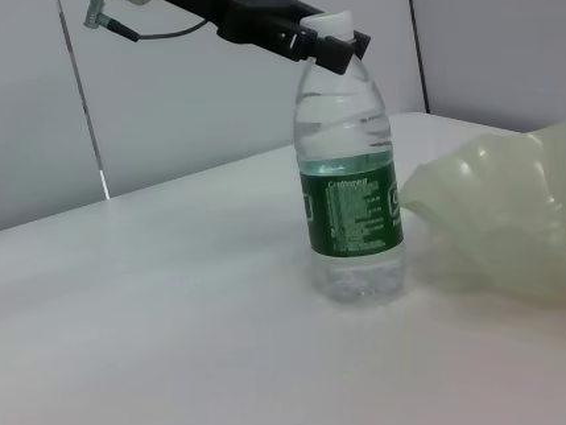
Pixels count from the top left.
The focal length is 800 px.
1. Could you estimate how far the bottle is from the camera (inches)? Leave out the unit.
19.3
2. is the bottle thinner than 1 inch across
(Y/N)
N
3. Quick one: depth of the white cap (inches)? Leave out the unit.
18.8
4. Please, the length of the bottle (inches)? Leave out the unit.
5.7
